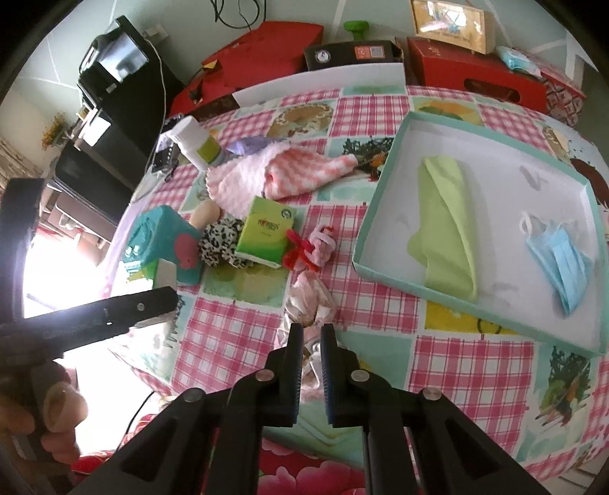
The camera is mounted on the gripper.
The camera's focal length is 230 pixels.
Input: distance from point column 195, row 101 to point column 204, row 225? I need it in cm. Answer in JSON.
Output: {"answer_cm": 52.2}
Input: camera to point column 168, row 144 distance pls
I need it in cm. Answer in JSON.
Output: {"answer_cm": 43.2}
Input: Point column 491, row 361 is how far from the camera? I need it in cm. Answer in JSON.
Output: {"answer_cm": 13.9}
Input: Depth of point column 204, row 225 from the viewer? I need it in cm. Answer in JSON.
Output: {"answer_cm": 29.0}
